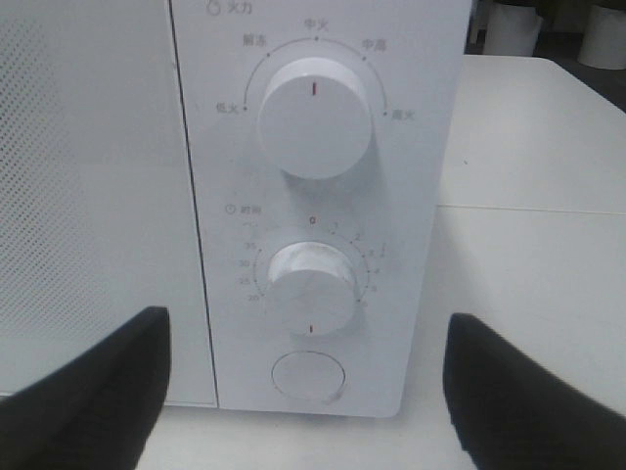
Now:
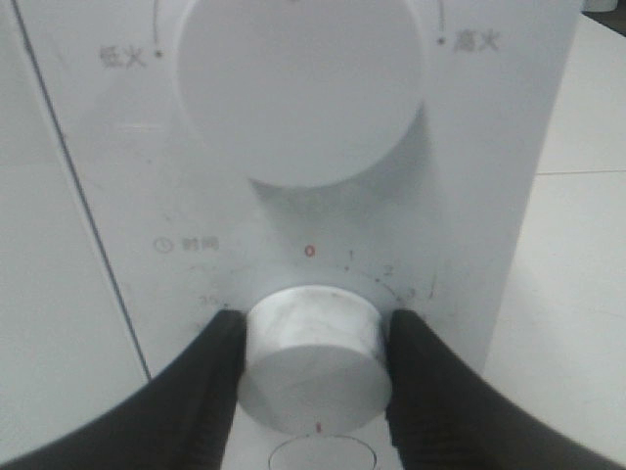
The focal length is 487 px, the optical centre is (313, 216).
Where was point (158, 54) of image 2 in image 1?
[245, 108]
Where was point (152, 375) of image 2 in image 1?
[207, 292]
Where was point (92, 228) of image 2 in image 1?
[193, 195]
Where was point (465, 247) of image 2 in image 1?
[401, 226]
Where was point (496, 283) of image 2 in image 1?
[420, 251]
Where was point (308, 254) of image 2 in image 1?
[311, 222]
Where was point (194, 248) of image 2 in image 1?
[247, 212]
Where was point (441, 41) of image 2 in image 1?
[385, 114]
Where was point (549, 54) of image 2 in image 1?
[441, 124]
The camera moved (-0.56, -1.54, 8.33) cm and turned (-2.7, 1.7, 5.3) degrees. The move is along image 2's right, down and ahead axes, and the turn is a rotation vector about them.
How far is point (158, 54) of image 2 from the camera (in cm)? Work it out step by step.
Match in image 1: (245, 108)
Lens distortion: small
With the camera's turn undone = (245, 108) rotated by (2.7, -1.7, -5.3) degrees = (218, 91)
Disparity in x = 218 - 158 = 60 px
Pixels from centre = 218 - 313 = -95 px
Depth = (focal length · move right - pixels from centre · move ahead) / disparity = (487 · (-0.56) - (-95) · 8.33) / 60 = (-272.72 - (-791.35)) / 60 = 518.63 / 60 = 8.6 cm
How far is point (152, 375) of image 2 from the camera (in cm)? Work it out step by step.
Match in image 1: (207, 292)
Lens distortion: small
With the camera's turn undone = (207, 292) rotated by (2.7, -1.7, -5.3) degrees = (199, 279)
Disparity in y = 279 - 375 = -96 px
Pixels from centre = 279 - 216 = 63 px
Depth = (focal length · move down - pixels from centre · move ahead) / disparity = (487 · (-1.54) - 63 · 8.33) / (-96) = (-749.98 - 524.79) / (-96) = -1274.77 / (-96) = 13.3 cm
